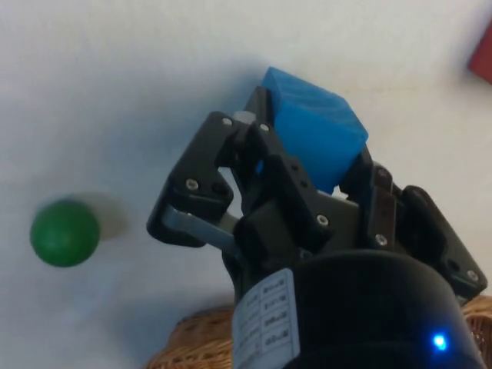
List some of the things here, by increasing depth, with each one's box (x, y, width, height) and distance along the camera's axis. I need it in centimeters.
green ball: [30, 200, 70, 67], 28.7 cm
brown wicker basket: [146, 296, 346, 73], 35.1 cm

